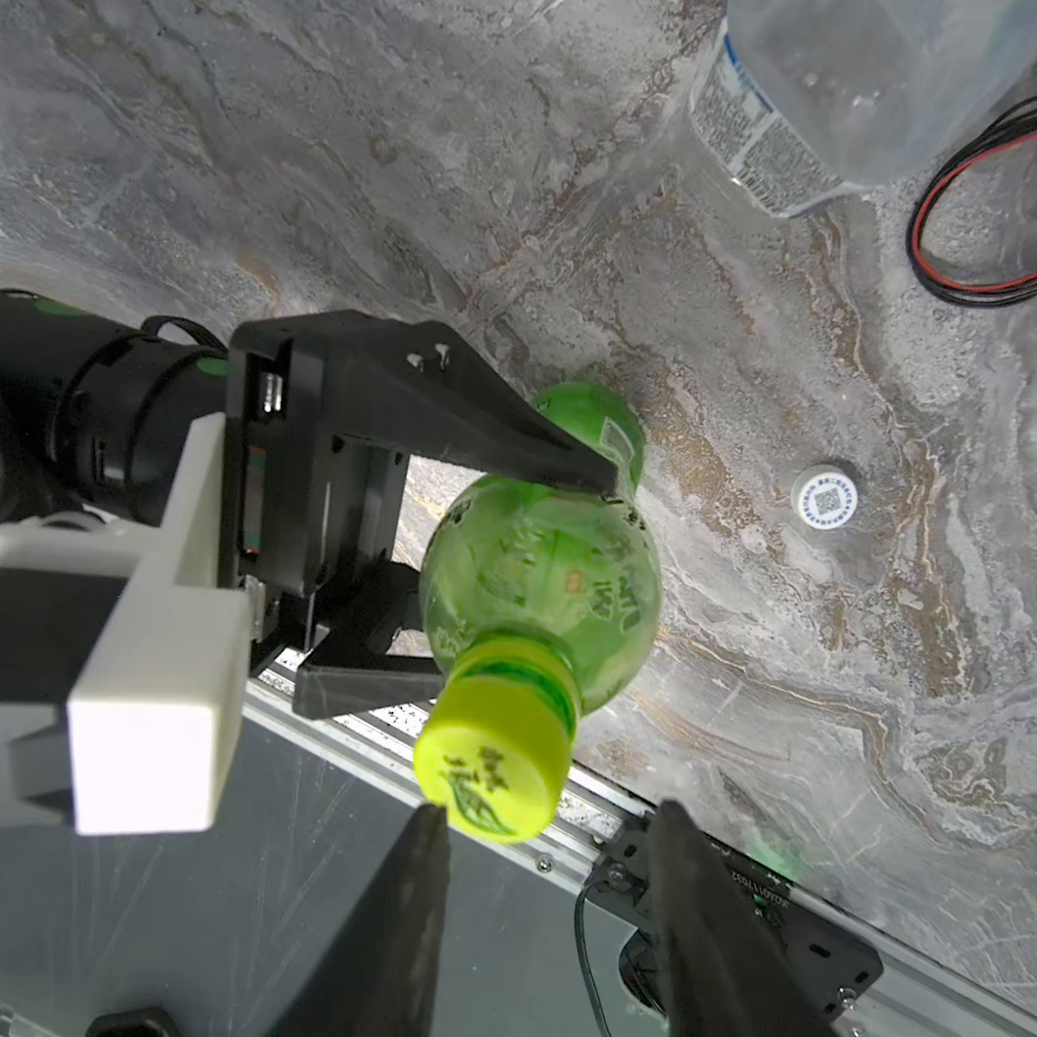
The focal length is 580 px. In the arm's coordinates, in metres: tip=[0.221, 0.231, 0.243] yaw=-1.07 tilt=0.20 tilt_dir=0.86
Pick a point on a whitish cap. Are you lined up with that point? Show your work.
Whitish cap: at (825, 498)
Spot straight below the gripper: (560, 790)
Error right in the picture ≈ 0.125 m
Error up in the picture ≈ -0.002 m
Picture right, in the arm's axes = (cos(yaw), sin(yaw)) = (cos(-1.07), sin(-1.07)) = (0.480, -0.877)
Picture up, in the arm's axes = (-sin(yaw), cos(yaw)) = (0.877, 0.480)
Move = error right × picture right + error up × picture up = 0.125 × (0.480, -0.877) + (-0.002) × (0.877, 0.480) = (0.058, -0.111) m
Goal = tip + move = (0.221, 0.231) + (0.058, -0.111) = (0.279, 0.120) m
Distance to move = √(0.058² + (-0.111)²) = 0.125 m
Lined up (within 0.02 m)? 0.125 ≥ 0.02, so no
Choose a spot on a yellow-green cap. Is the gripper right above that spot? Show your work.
Yellow-green cap: at (490, 763)
Spot straight below the gripper: (560, 790)
Error right in the picture ≈ -0.013 m
Error up in the picture ≈ 0.004 m
Picture right, in the arm's axes = (cos(yaw), sin(yaw)) = (cos(-1.07), sin(-1.07)) = (0.480, -0.877)
Picture up, in the arm's axes = (-sin(yaw), cos(yaw)) = (0.877, 0.480)
Move = error right × picture right + error up × picture up = -0.013 × (0.480, -0.877) + 0.004 × (0.877, 0.480) = (-0.003, 0.013) m
Goal = tip + move = (0.221, 0.231) + (-0.003, 0.013) = (0.218, 0.244) m
Distance to move = √((-0.003)² + 0.013²) = 0.013 m
Lined up (within 0.02 m)? 0.013 < 0.02, so yes
